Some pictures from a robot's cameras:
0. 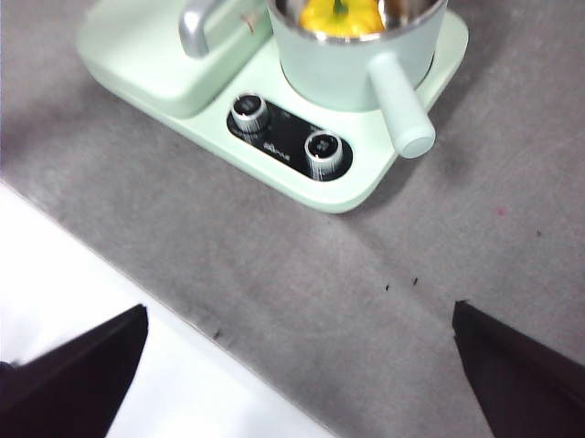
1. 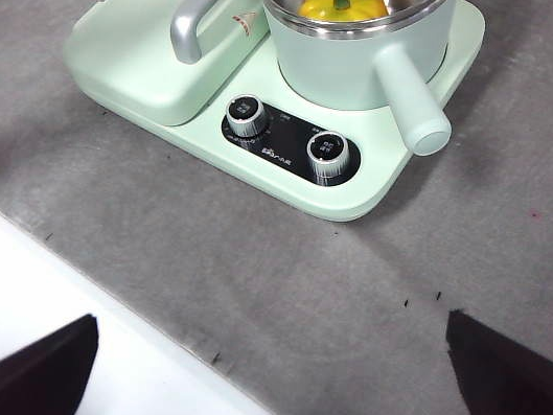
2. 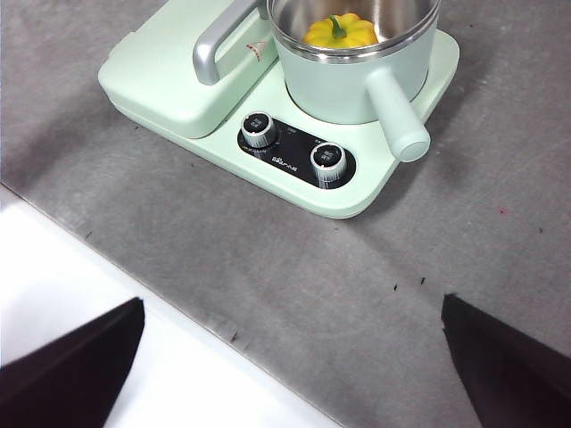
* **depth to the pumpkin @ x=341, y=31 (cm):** 39.6
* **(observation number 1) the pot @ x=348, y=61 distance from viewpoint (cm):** 35.9
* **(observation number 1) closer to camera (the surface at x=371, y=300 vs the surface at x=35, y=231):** surface at x=371, y=300
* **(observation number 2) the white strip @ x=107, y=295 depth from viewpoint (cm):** 42.7
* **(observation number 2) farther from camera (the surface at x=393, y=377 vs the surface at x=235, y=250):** surface at x=235, y=250
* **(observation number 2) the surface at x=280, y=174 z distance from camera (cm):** 39.7
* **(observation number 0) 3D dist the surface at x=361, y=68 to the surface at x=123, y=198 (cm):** 28.4
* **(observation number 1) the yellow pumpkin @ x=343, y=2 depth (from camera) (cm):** 39.7
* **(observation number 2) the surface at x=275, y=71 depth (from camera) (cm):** 46.2
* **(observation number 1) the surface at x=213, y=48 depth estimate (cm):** 43.0
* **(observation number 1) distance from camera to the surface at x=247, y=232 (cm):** 43.3
